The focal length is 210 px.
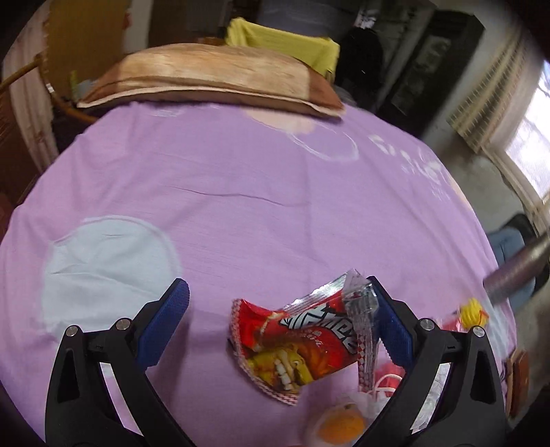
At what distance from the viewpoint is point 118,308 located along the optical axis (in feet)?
0.394

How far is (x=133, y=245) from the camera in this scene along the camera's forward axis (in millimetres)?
158

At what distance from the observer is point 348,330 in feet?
0.291

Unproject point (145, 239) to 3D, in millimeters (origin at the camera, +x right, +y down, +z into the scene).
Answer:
(-117, 16, 166)

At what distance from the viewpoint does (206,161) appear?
248 mm

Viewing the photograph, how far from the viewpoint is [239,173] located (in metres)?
0.249

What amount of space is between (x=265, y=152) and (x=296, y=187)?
7.7 centimetres

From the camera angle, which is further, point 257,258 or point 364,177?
point 364,177

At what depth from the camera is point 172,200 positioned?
19.9 cm

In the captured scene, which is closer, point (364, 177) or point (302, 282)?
point (302, 282)

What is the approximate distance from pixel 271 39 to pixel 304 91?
698 millimetres

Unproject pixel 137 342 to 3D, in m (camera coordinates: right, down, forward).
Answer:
(-0.050, 0.044, 0.056)

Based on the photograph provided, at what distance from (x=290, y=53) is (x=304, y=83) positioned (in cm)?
68.9

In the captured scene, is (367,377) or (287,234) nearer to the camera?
(367,377)

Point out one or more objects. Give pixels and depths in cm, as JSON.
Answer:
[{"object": "brown pillow", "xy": [213, 79], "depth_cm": 31.9}, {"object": "purple bedsheet", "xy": [241, 193], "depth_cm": 22.9}, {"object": "yellow cloth", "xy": [285, 41], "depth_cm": 75.4}, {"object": "red snack wrapper", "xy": [303, 344], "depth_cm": 9.7}]

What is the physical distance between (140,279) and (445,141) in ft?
5.951

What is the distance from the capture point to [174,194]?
20.5 centimetres

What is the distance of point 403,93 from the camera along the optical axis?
1.377m
